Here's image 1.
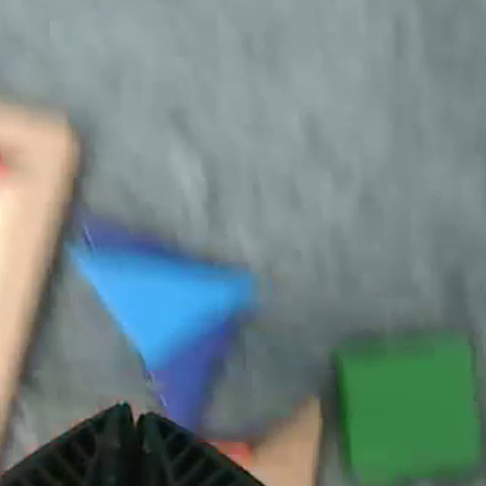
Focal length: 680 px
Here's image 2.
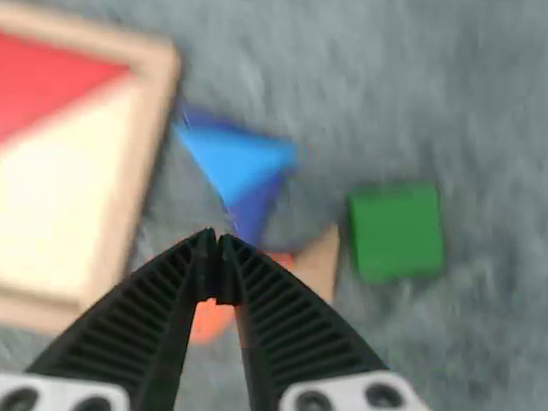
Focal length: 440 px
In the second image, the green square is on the right.
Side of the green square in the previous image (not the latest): right.
